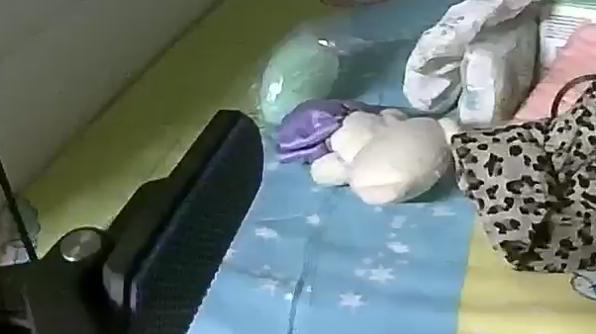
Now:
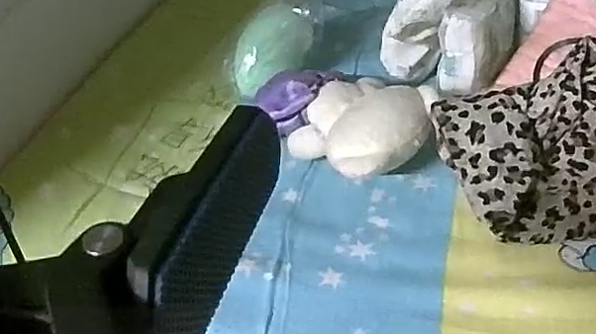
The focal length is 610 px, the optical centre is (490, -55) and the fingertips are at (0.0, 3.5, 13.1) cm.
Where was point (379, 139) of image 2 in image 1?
[401, 168]
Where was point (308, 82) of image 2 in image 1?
[333, 112]
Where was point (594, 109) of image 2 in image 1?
out of view
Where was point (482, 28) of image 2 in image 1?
[503, 63]
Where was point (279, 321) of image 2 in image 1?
out of view
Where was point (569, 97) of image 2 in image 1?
[585, 132]
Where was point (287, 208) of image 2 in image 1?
[310, 231]
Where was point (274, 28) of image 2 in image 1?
[301, 57]
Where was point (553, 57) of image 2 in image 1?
[571, 93]
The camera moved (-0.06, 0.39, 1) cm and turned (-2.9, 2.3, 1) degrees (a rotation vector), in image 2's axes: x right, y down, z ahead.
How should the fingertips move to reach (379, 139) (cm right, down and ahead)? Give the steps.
Same point in image 1: (401, 168)
Lens distortion: too large to triangulate
Depth: about 25.8 cm
Right of the camera: about -4.9 cm
Down from the camera: about 8.6 cm
Offset = (right, down, depth) - fingertips = (-4.9, 8.6, 25.8) - (0.0, 3.5, 13.1) = (-4.9, 5.1, 12.7) cm
If I closed now, would that point be between the fingertips? no
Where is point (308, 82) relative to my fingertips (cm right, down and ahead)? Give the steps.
Same point in image 1: (333, 112)
Lens distortion: small
Corrected for the turn = (333, 112) rotated by (2.9, -2.3, -1) degrees = (311, 84)
Parallax in x = 311 - 308 = 3 px, too small to triangulate
Depth: about 29.4 cm
Right of the camera: about -9.2 cm
Down from the camera: about 7.0 cm
Offset = (right, down, depth) - fingertips = (-9.2, 7.0, 29.4) - (0.0, 3.5, 13.1) = (-9.2, 3.5, 16.3) cm
If I closed now, would that point be between the fingertips? no
